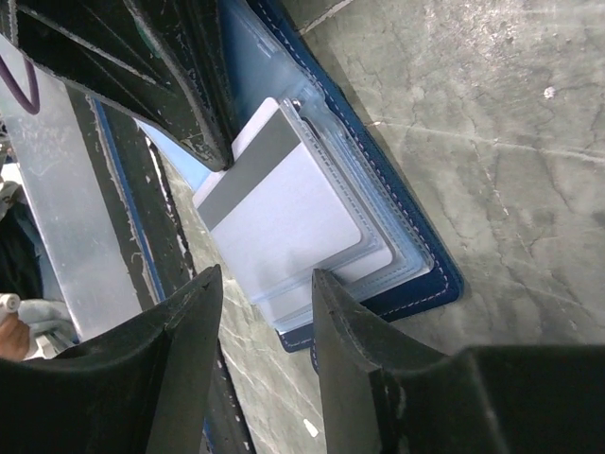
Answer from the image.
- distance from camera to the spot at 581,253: 98 mm.
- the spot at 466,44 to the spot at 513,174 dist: 34 mm.
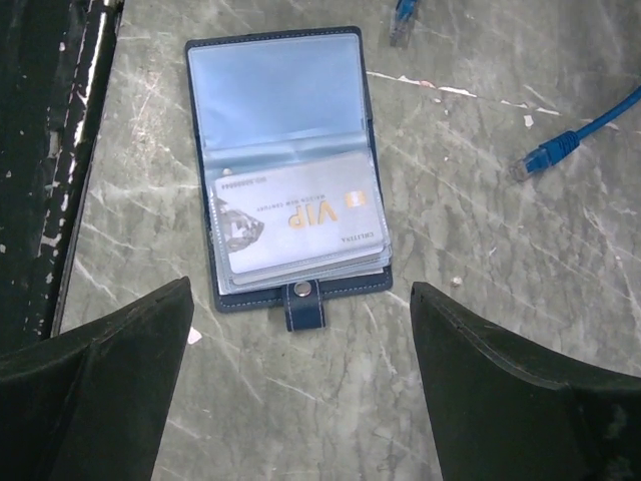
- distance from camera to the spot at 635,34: 285 mm.
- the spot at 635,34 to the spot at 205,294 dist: 322 mm.
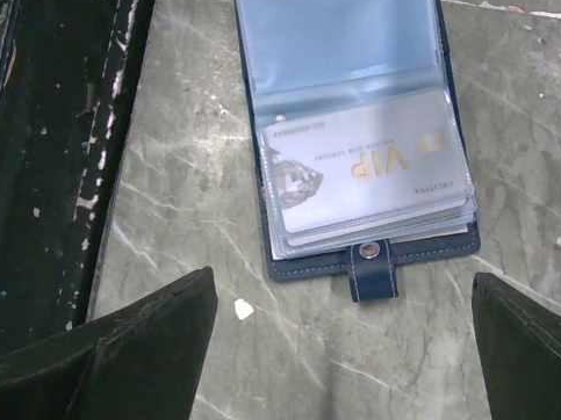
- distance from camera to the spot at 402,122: 235 mm.
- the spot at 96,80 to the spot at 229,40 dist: 71 mm.
